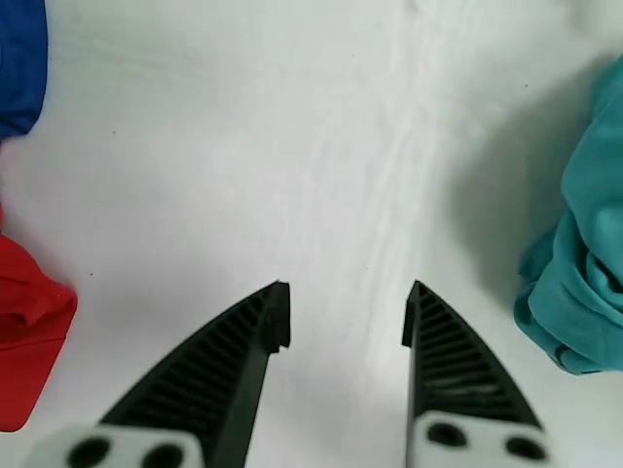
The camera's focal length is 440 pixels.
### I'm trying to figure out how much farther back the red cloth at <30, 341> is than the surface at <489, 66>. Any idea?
About 3.2 cm

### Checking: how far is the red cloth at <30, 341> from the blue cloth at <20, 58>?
About 14.4 cm

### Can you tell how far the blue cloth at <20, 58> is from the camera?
About 20.2 cm

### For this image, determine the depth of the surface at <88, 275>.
About 24.7 cm

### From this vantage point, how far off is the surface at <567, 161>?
About 21.4 cm

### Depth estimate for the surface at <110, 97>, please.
About 22.0 cm

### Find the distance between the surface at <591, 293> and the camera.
About 16.4 cm

